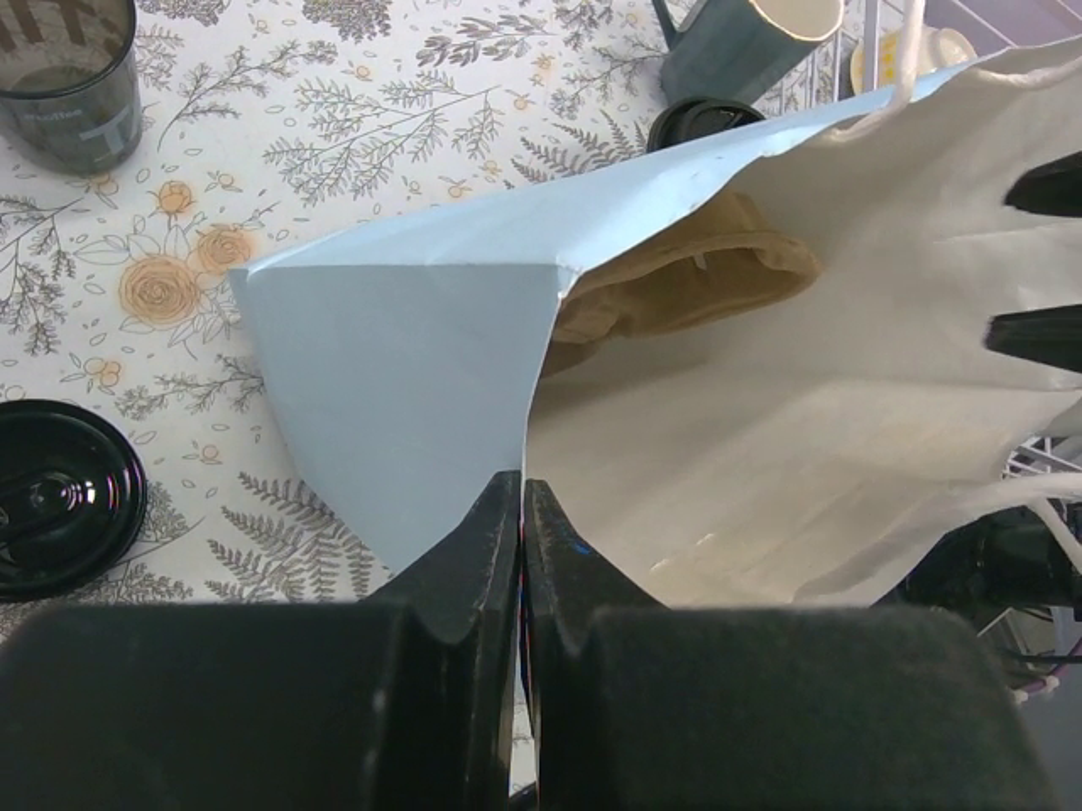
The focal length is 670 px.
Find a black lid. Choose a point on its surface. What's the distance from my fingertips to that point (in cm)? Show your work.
Where the fingertips would meet: pixel (521, 492), depth ~ 14.9 cm
Black lid: pixel (73, 480), depth ~ 30.8 cm
Forward = object depth - fingertip depth = 30.8 - 14.9 = 15.9 cm
Right of the fingertips ~ -21.2 cm
Down from the fingertips ~ 1.4 cm
Distance = sqrt(forward**2 + right**2 + down**2) = sqrt(15.9**2 + (-21.2)**2 + 1.4**2) = 26.5 cm
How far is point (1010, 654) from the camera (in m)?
0.507
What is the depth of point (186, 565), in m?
0.338
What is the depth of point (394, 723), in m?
0.031
